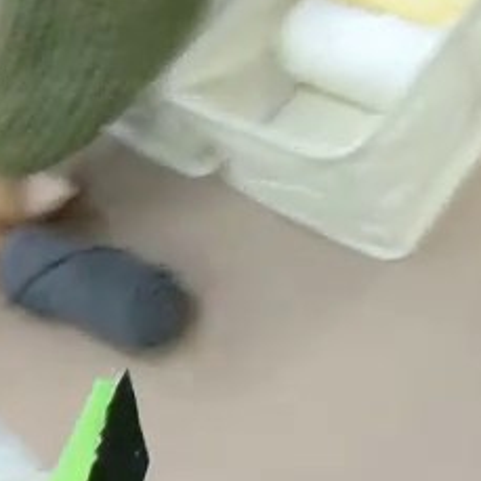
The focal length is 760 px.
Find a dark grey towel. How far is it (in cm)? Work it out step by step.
Position in the image: (101, 290)
Endpoints: (78, 325), (109, 247)
Size in the image = √((109 − 78)² + (325 − 247)²) = 84 px
Actual size ≈ 7.3 cm
Depth = focal length × actual size / size in the image = 760 × 7.3 / 84 = 66.0 cm
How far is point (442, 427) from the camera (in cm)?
53.5
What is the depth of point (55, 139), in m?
0.585
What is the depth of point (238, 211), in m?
0.706
